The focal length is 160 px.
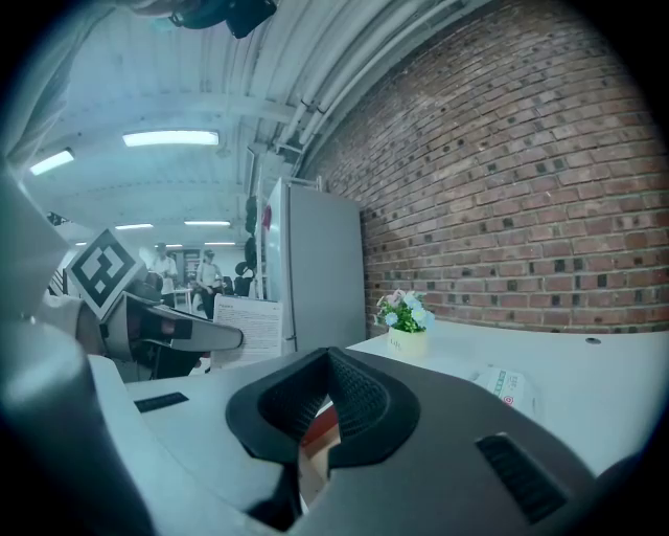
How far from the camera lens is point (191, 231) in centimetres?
344.9

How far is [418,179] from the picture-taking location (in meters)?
0.71

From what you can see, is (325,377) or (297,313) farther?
(297,313)

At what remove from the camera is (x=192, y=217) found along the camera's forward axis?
3.21 metres

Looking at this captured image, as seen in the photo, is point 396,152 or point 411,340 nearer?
point 411,340

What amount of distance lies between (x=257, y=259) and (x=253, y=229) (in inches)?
25.88

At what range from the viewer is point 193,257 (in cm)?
366.8

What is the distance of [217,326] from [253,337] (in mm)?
47

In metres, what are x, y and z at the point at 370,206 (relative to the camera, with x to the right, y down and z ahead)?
(0.261, -0.421, 1.024)

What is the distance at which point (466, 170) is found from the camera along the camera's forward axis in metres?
0.50

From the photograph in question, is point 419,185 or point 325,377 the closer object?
point 325,377

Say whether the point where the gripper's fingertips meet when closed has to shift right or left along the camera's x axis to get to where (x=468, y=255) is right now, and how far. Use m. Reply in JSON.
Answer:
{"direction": "right", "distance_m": 0.583}

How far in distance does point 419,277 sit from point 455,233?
27.6 centimetres

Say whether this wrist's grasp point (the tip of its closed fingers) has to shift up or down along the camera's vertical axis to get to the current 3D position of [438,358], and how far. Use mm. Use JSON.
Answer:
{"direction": "down", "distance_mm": 199}

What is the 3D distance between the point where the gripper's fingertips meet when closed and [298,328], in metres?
0.73

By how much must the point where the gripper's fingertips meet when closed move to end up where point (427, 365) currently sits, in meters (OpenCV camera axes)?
(0.252, 0.200, 0.229)

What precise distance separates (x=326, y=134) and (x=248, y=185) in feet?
5.12

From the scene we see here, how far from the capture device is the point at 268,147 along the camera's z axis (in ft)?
5.44

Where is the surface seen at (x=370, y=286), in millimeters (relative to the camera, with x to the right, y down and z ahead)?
(261, 123, 1058)

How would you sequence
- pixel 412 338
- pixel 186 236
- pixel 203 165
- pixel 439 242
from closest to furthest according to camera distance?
pixel 412 338, pixel 439 242, pixel 203 165, pixel 186 236

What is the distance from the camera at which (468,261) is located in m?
0.55

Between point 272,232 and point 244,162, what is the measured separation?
2.14 meters

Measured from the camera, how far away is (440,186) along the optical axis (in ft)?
2.03

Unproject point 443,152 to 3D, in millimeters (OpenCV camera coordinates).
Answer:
(539, -562, 569)

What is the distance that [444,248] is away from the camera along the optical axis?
63.6cm

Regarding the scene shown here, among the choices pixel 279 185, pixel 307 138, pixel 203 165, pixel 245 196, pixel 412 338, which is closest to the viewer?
pixel 412 338

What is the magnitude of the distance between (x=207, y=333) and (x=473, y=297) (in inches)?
32.45
